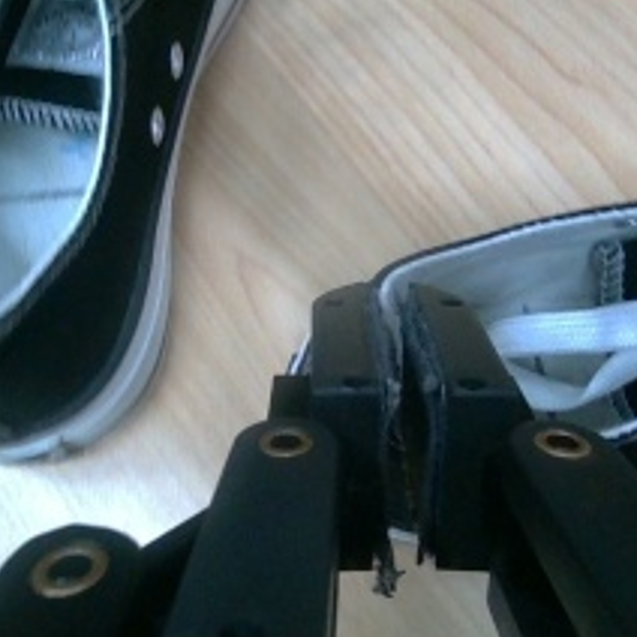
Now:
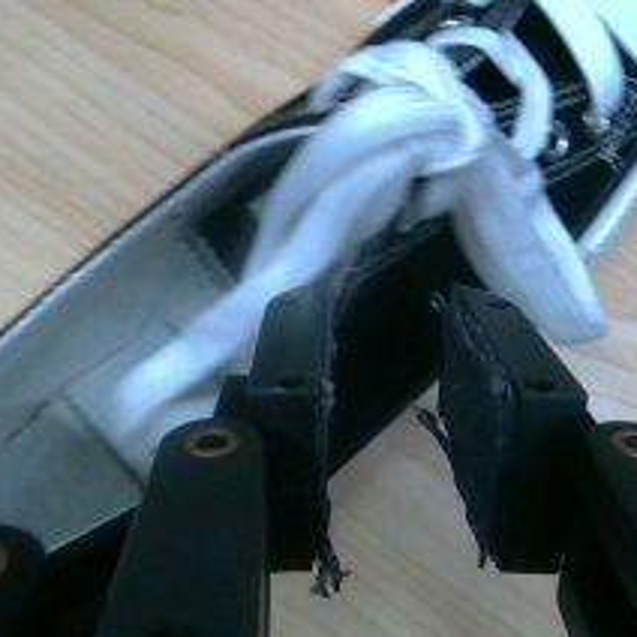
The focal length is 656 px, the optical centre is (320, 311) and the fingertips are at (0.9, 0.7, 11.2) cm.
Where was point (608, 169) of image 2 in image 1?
out of view
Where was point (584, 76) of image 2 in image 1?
out of view
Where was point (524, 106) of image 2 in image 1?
out of view
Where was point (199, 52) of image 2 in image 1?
[593, 127]
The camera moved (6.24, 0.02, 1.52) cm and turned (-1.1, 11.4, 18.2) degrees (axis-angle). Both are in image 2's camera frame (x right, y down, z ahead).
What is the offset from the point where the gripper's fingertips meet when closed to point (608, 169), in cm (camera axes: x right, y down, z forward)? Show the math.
In image 1: out of view, so can't triangulate
Depth by eye ~ 18.1 cm
Right of the camera = (x - centre x) * depth / focal length = (608 - 320) * 18.1 / 656 = 7.9 cm
Down from the camera = (y - centre y) * depth / focal length = (169 - 311) * 18.1 / 656 = -3.9 cm
From the fingertips = (right, down, depth) - fingertips = (7.9, -3.9, 18.1) - (0.9, 0.7, 11.2) = (7.0, -4.6, 6.9) cm
Between the fingers? no
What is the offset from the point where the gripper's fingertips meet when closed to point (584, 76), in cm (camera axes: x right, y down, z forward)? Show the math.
In image 1: out of view, so can't triangulate
Depth by eye ~ 17.1 cm
Right of the camera = (x - centre x) * depth / focal length = (584 - 320) * 17.1 / 656 = 6.9 cm
Down from the camera = (y - centre y) * depth / focal length = (76 - 311) * 17.1 / 656 = -6.1 cm
From the fingertips = (right, down, depth) - fingertips = (6.9, -6.1, 17.1) - (0.9, 0.7, 11.2) = (6.0, -6.8, 5.9) cm
Between the fingers? no
